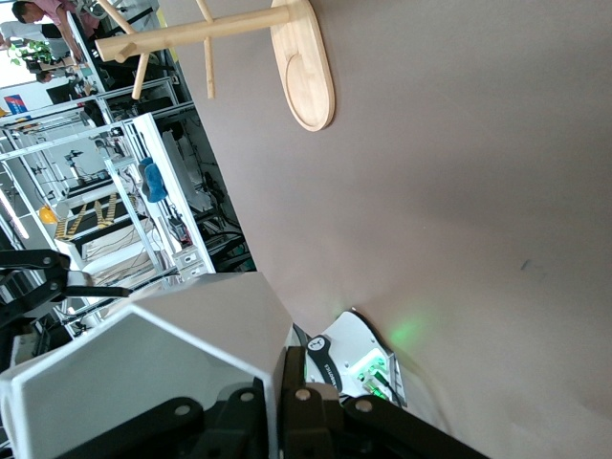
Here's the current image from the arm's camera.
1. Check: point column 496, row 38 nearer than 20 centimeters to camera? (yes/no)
No.
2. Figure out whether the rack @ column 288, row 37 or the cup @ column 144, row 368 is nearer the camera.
cup
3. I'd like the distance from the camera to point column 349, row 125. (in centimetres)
59.9
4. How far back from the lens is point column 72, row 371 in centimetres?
13.3
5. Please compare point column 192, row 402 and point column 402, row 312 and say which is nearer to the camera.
point column 192, row 402
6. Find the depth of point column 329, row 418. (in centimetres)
11.0
